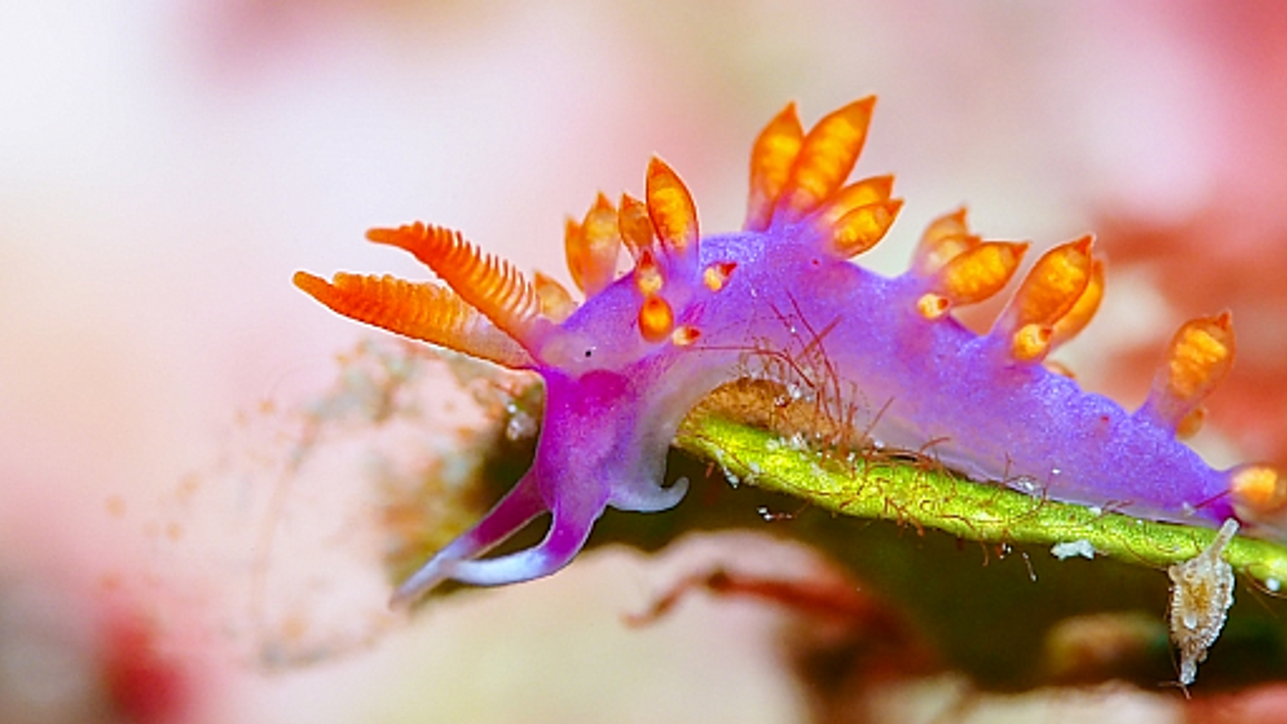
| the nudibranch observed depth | 0.02 m |
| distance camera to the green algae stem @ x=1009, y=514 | 0.02 m |
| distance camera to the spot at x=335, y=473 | 0.03 m |
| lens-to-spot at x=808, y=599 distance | 0.03 m |
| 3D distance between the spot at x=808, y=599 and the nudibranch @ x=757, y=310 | 0.01 m |
